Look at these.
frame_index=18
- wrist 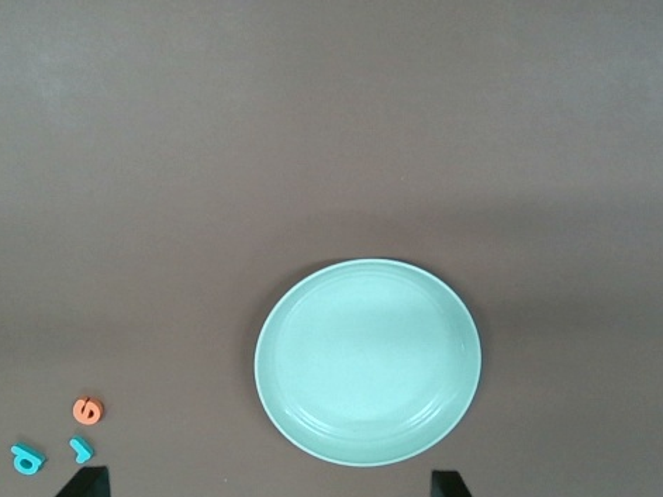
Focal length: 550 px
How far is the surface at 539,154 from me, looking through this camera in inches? 18.3
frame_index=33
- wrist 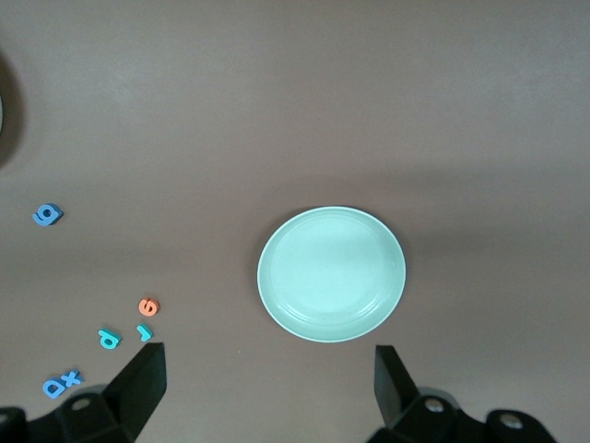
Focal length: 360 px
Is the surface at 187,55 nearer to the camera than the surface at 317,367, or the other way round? surface at 187,55
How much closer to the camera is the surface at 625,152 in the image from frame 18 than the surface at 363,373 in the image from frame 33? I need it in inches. 3.2
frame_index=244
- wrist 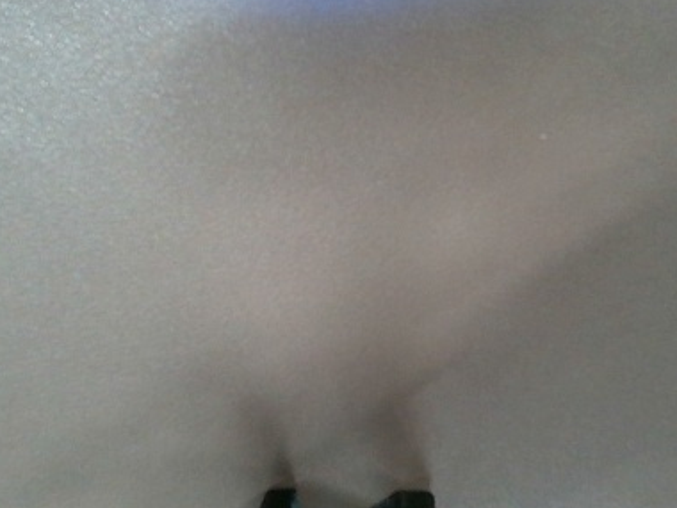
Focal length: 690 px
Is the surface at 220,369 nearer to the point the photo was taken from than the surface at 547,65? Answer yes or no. No
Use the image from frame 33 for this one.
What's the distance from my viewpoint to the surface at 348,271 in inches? 19.6
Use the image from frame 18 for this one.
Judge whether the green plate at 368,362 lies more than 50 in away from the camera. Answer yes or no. No
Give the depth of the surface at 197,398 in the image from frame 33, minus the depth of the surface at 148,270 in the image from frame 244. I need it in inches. 16.6
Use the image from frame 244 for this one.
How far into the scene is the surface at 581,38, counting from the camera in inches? 4.8
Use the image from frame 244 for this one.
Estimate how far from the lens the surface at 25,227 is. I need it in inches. 5.5
